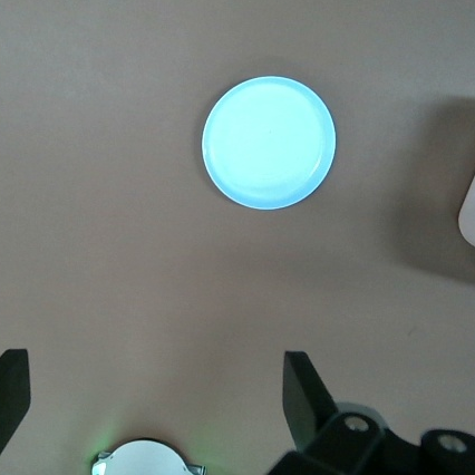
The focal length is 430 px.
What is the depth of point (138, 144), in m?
0.635
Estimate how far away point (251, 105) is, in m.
0.610
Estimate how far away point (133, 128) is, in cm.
63.1
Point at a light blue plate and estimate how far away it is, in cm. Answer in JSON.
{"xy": [270, 129], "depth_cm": 61.6}
